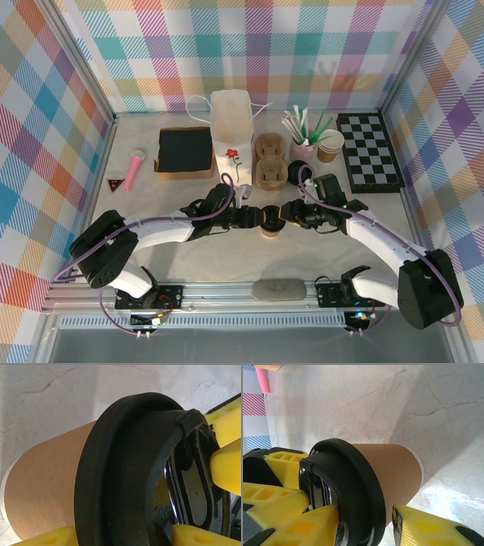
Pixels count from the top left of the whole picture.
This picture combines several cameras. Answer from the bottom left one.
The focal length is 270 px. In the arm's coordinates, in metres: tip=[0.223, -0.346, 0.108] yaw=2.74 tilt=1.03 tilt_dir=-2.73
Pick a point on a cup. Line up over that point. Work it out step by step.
Cup: pixel (43, 484)
Where the gripper would land: (123, 540)
Offset right in the picture: about -0.006 m
Offset up in the picture: about 0.019 m
Picture right, in the arm's axes = (cos(yaw), sin(yaw)) = (cos(2.74), sin(2.74)) = (-0.920, 0.391)
Picture up, in the arm's axes = (-sin(yaw), cos(yaw)) = (-0.391, -0.920)
Move = offset right * picture right + offset up * picture up = -0.006 * (-0.920, 0.391) + 0.019 * (-0.391, -0.920) = (-0.002, -0.020) m
New position = tip + move = (0.223, -0.346) + (-0.002, -0.020) = (0.221, -0.366) m
Length of the move = sqrt((-0.002)^2 + (-0.020)^2) = 0.02010 m
Lined up before moving (within 0.02 m)? 0.02010 >= 0.02, so no
